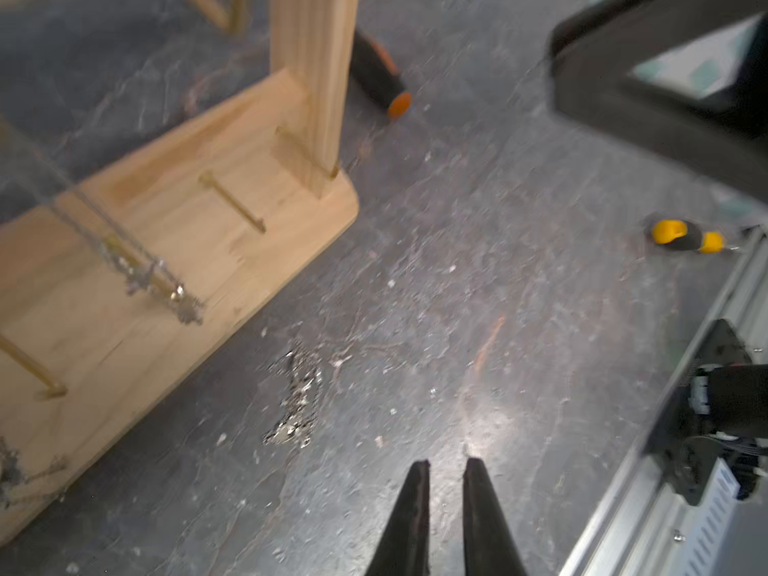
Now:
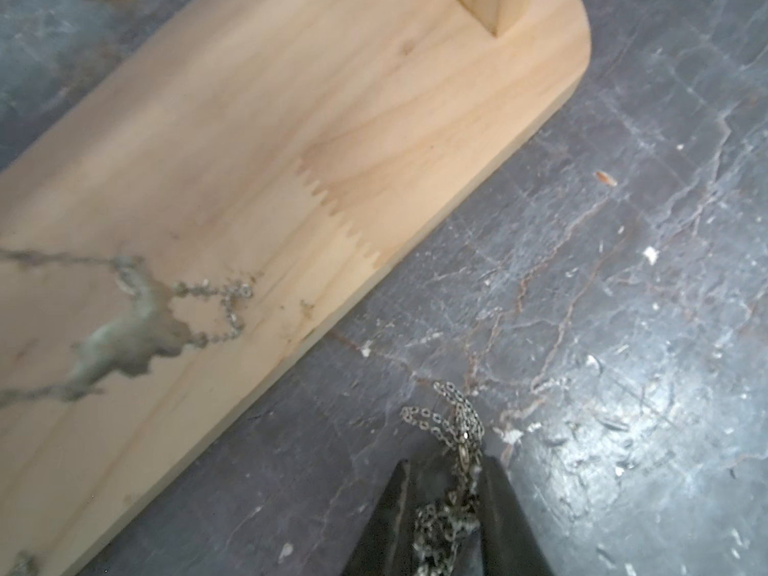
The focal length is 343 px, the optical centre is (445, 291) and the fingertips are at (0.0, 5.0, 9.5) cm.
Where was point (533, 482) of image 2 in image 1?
[349, 381]
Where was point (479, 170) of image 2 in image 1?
[315, 252]
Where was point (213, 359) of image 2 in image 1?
[191, 334]
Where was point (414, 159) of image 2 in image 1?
[287, 247]
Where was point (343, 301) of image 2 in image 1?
[254, 307]
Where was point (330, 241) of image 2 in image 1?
[247, 280]
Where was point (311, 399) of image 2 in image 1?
[234, 359]
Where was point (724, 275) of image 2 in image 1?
[419, 290]
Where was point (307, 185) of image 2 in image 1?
[234, 257]
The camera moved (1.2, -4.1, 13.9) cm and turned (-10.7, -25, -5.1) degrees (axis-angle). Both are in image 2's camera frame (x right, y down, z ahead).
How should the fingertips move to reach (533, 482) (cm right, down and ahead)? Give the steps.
In image 1: (349, 381)
Lens distortion: small
Without the rotation = (349, 381) rotated by (10.7, 25, 5.1) degrees = (498, 311)
Disparity in y = 311 − 482 = -171 px
Pixels from centre = 311 − 291 = 20 px
Depth = (focal length × move down − pixels from centre × move ahead) ÷ disparity = (343 × (-4.1) − 20 × 13.9) ÷ (-171) = (-1406.3 − 278) ÷ (-171) = -1684.3 ÷ (-171) = 9.8 cm
Right of the camera ≈ 2.5 cm
Down from the camera ≈ 5.1 cm
Offset = (right, down, depth) − fingertips = (2.5, 5.1, 9.8) − (0.0, 5.0, 9.5) = (2.5, 0.1, 0.3) cm
Between the fingers? maybe
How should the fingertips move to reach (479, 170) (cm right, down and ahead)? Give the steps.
In image 1: (315, 252)
Lens distortion: small, but non-square pixels can throw off triangulation
Depth ≈ 9.2 cm
Right of the camera ≈ 0.9 cm
Down from the camera ≈ -3.0 cm
Offset = (right, down, depth) − fingertips = (0.9, -3.0, 9.2) − (0.0, 5.0, 9.5) = (0.9, -8.0, -0.3) cm
Between the fingers? no
